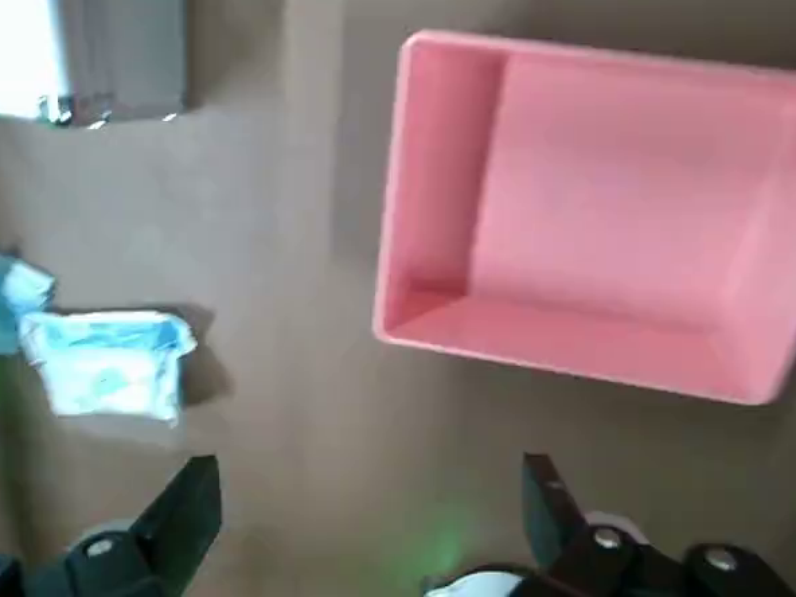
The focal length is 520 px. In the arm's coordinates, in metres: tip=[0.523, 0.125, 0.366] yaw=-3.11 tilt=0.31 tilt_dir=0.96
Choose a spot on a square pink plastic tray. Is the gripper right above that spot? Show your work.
Square pink plastic tray: pixel (607, 214)
Going straight down, the gripper lands at: (466, 202)
Error right in the image ≈ 0.126 m
Error up in the image ≈ -0.008 m
Image right, in the arm's axes = (cos(yaw), sin(yaw)) = (cos(-3.11), sin(-3.11)) = (-1.000, -0.032)
Image up, in the arm's axes = (-sin(yaw), cos(yaw)) = (0.032, -1.000)
Move = error right × image right + error up × image up = 0.126 × (-1.000, -0.032) + (-0.008) × (0.032, -1.000) = (-0.126, 0.004) m
Target = tip + move = (0.523, 0.125) + (-0.126, 0.004) = (0.397, 0.129) m
Length of the move = √((-0.126)² + 0.004²) = 0.126 m
Lined up (within 0.02 m)? 0.126 ≥ 0.02, so no
